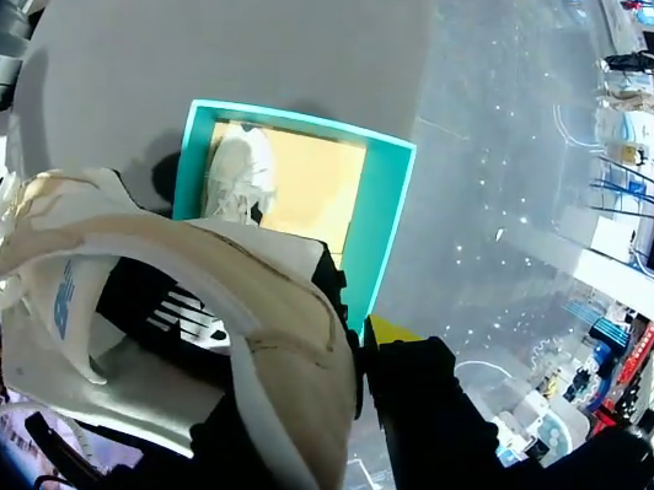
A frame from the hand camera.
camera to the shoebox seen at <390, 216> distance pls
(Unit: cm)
Roughly 36.8 cm from the viewpoint.
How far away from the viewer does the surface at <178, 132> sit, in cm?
The camera is 35.6 cm from the surface at <178, 132>.
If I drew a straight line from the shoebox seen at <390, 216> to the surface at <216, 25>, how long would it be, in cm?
Approximately 44.4 cm.
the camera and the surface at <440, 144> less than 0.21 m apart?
No
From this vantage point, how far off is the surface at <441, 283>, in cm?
It's about 63.5 cm away.
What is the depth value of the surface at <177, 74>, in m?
Looks like 0.315 m.
